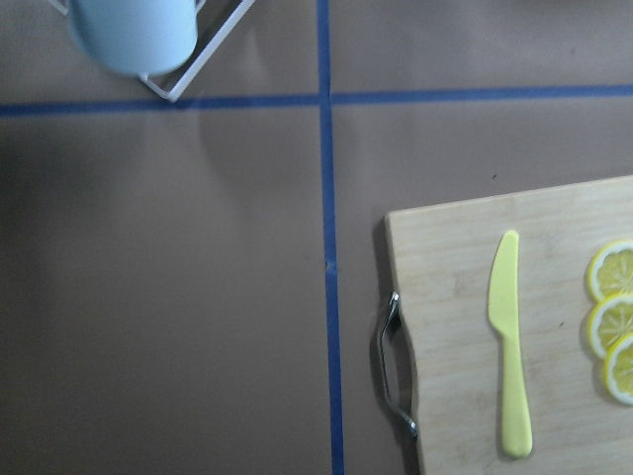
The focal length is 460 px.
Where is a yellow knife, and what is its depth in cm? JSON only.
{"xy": [504, 291], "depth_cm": 35.8}
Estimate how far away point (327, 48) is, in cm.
37.2
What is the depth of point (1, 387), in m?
0.362
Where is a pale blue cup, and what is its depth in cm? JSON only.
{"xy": [136, 37], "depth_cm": 25.2}
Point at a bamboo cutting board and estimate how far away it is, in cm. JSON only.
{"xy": [442, 244], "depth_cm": 36.0}
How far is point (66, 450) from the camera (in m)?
0.363
